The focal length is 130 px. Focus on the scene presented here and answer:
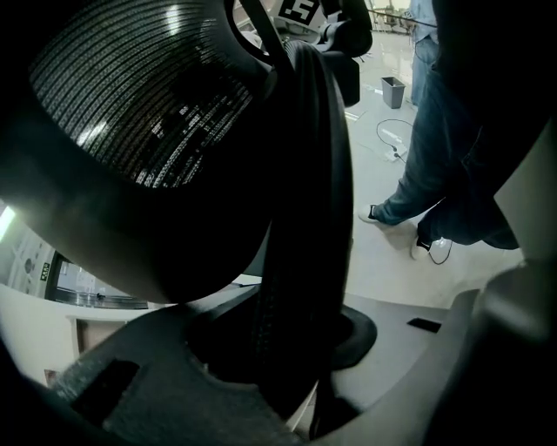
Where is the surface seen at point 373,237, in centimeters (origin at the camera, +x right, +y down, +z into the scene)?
(67.6, 11.5, 81.1)

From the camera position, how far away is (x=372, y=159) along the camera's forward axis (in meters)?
0.941

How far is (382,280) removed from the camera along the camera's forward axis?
2.289 ft

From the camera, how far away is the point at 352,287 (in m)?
0.770

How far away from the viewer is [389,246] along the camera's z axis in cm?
74.7

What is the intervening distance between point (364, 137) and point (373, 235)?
962mm

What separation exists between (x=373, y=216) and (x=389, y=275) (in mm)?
423

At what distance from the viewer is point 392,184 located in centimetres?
82.7

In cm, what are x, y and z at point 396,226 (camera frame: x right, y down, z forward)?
(84.9, 3.5, 76.0)

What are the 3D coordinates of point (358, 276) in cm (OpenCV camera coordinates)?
(54.3, 37.8, 77.9)

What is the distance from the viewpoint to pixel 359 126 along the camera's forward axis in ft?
3.534

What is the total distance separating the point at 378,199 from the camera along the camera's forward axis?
0.855 meters

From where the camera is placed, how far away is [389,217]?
70.7 cm

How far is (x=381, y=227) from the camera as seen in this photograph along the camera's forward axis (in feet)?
2.649
